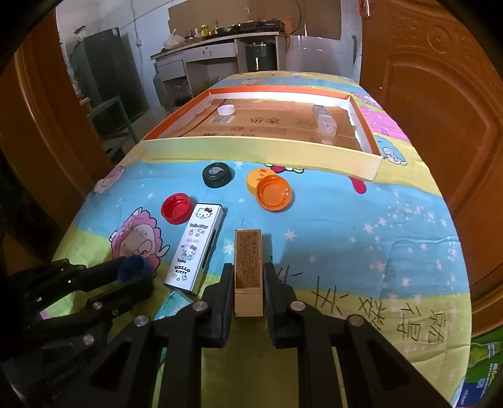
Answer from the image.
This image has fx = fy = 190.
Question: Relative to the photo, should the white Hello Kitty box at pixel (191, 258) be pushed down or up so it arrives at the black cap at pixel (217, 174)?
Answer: Up

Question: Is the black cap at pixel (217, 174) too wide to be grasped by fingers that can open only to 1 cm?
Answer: Yep

